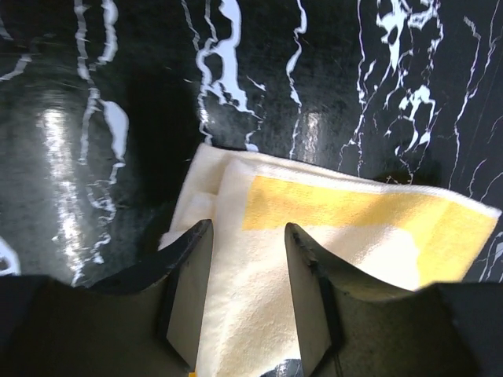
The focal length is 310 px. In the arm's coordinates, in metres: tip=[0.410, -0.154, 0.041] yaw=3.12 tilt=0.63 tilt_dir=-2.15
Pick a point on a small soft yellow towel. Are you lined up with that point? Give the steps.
Small soft yellow towel: pixel (413, 236)
Going straight down, the gripper lands at: (237, 216)
Gap right in the image ~ 0.118 m
Gap up in the image ~ -0.025 m
Image right, in the arm's axes = (cos(yaw), sin(yaw)) = (cos(3.12), sin(3.12)) = (-1.000, 0.022)
Image up, in the arm's axes = (-sin(yaw), cos(yaw)) = (-0.022, -1.000)
Move = gap right * image right + gap up * image up = 0.118 * (-1.000, 0.022) + (-0.025) * (-0.022, -1.000) = (-0.117, 0.028) m
New position = tip + move = (0.410, -0.154) + (-0.117, 0.028) = (0.293, -0.126) m
Length of the move = sqrt((-0.117)**2 + 0.028**2) = 0.120 m
Lined up (within 0.02 m)? 0.120 >= 0.02, so no
